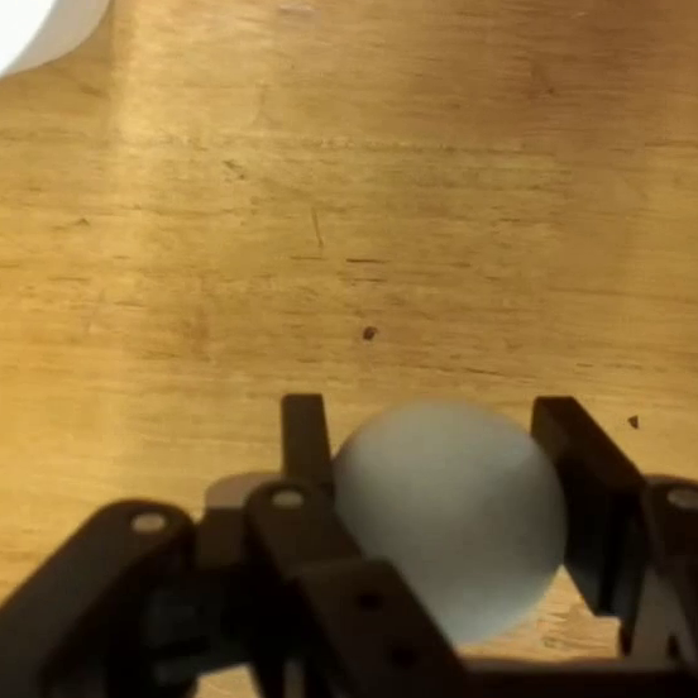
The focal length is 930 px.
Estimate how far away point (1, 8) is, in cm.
19.1
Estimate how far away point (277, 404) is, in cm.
31.4
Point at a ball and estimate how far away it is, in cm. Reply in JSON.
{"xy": [448, 495], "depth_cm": 14.2}
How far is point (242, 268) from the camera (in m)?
0.303
